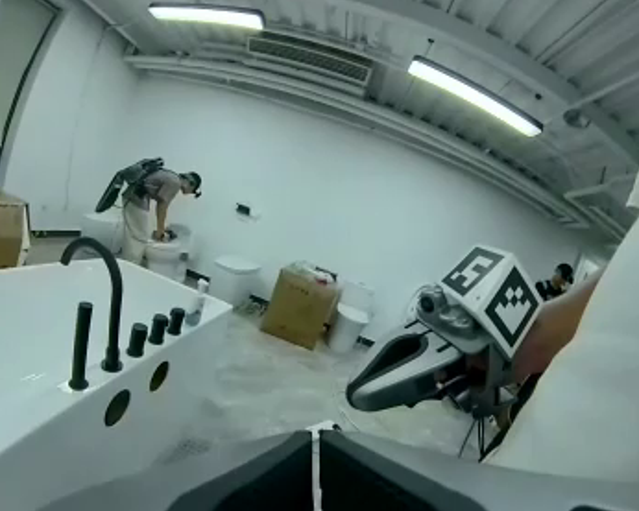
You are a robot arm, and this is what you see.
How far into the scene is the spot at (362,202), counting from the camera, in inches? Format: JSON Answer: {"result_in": 128.0}
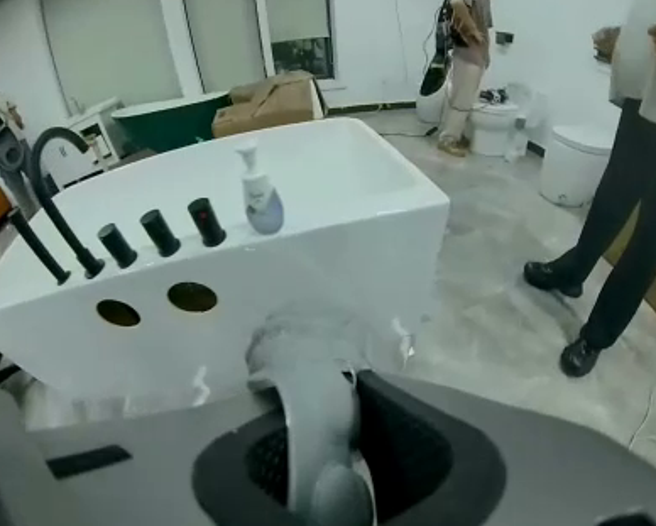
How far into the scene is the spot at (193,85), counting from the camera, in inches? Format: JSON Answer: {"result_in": 96.9}
